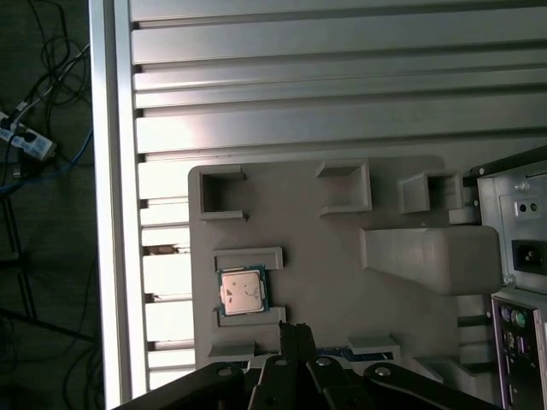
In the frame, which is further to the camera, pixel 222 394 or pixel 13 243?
pixel 13 243

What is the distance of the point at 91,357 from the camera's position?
3.589 ft

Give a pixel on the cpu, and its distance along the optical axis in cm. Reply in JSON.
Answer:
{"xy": [242, 292], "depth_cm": 26.4}

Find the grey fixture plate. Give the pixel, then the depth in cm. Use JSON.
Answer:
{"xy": [329, 278], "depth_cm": 27.9}

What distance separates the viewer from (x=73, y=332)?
3.444 ft

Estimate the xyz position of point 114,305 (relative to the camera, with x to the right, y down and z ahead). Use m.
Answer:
(-0.134, 0.080, 0.281)

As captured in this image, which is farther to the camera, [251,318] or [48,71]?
[48,71]

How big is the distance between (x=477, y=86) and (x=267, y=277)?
0.820ft

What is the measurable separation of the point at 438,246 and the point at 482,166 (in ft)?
0.559

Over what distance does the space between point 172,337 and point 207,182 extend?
0.135 meters

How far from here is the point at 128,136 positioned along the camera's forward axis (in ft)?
0.949

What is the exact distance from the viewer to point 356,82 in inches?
11.68

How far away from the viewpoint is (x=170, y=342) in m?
0.283

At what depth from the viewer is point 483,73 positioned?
0.298m

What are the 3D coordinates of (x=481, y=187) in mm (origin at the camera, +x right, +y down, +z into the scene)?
(175, -19, 283)

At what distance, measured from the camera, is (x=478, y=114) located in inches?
11.64

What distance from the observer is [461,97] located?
29.8 centimetres

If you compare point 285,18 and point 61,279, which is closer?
point 285,18

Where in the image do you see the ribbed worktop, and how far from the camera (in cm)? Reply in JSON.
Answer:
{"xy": [325, 103], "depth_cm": 29.5}

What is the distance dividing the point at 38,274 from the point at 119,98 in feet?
3.526
